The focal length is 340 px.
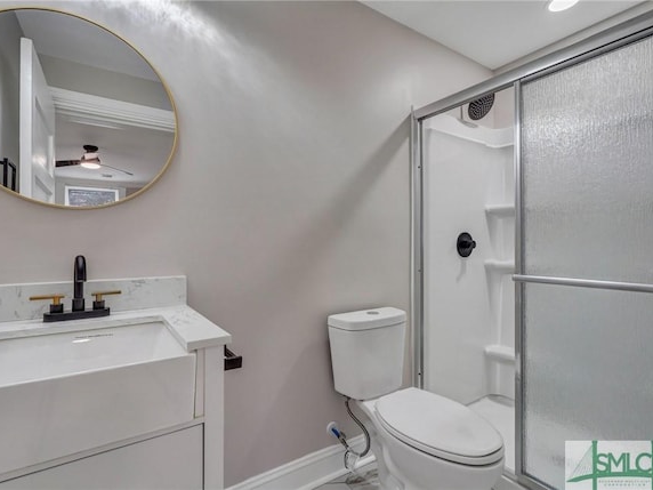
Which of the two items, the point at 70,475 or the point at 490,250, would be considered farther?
the point at 490,250

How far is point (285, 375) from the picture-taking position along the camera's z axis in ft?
5.16

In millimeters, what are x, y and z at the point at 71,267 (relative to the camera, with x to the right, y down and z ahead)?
(-852, 76, 1103)

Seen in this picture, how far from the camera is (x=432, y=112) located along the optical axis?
1936 mm

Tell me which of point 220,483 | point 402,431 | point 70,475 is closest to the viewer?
point 70,475

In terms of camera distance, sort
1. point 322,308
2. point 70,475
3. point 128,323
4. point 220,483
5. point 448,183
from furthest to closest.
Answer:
1. point 448,183
2. point 322,308
3. point 128,323
4. point 220,483
5. point 70,475

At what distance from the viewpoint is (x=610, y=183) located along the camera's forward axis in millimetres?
1267

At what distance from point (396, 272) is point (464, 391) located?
37.5 inches

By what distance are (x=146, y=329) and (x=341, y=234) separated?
1002mm

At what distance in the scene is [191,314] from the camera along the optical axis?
1106mm

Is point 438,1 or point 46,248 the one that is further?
point 438,1

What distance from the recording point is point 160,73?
126 centimetres

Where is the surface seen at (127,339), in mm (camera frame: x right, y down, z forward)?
(-620, 295, 1033)

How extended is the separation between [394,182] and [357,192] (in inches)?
11.4

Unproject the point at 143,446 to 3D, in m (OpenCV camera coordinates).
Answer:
(-0.39, 0.43, 0.71)

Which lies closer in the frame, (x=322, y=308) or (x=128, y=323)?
(x=128, y=323)

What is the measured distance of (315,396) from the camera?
1667 mm

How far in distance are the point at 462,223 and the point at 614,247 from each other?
978 millimetres

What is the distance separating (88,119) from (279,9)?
3.20 ft

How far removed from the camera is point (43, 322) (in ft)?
3.24

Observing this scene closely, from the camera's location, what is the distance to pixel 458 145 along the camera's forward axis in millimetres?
2179

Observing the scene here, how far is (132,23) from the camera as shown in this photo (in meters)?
1.21

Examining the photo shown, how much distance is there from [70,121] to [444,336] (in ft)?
6.96
